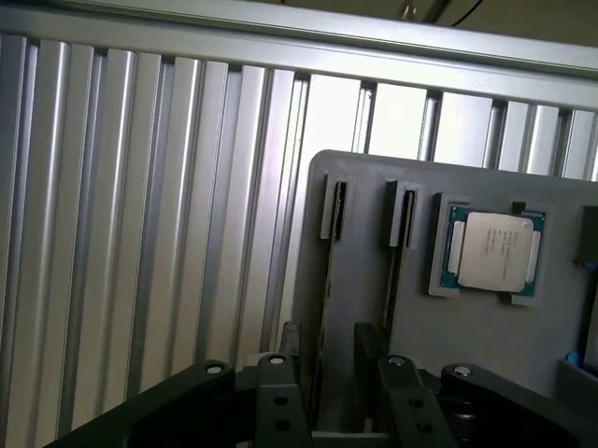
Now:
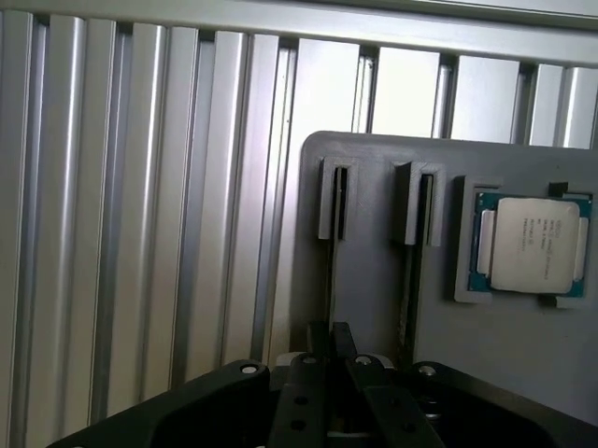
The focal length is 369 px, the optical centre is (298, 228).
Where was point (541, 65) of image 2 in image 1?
[510, 102]
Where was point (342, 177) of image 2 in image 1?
[341, 190]
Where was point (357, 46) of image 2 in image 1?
[359, 81]
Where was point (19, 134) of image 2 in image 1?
[79, 145]
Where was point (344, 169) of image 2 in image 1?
[343, 183]
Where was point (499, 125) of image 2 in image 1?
[474, 151]
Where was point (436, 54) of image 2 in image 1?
[424, 90]
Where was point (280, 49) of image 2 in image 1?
[295, 80]
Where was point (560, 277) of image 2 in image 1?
[515, 279]
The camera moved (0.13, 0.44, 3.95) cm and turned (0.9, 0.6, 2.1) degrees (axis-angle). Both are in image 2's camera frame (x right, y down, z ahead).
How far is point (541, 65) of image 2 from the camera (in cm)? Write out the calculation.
In image 1: (510, 102)
Lens distortion: small
With the camera's turn undone = (510, 102) rotated by (-0.9, -0.6, -2.1) degrees = (499, 102)
Shift in x = 499 - 541 = -42 px
Pixels from centre = 499 - 298 = 201 px
Depth = (focal length * move right - pixels from centre * move ahead) / shift = (369 * 0.13 - 201 * 3.95) / (-42) = (47.97 - 793.95) / (-42) = -745.98 / (-42) = 17.8 cm
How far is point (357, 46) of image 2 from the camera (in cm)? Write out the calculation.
In image 1: (359, 81)
Lens distortion: small
With the camera's turn undone = (359, 81) rotated by (-0.9, -0.6, -2.1) degrees = (349, 86)
Shift in y = 86 - 46 = 40 px
Pixels from centre = 86 - 228 = -142 px
Depth = (focal length * move down - pixels from centre * move ahead) / shift = (369 * 0.44 - (-142) * 3.95) / 40 = (162.36 - (-560.9)) / 40 = 723.26 / 40 = 18.1 cm
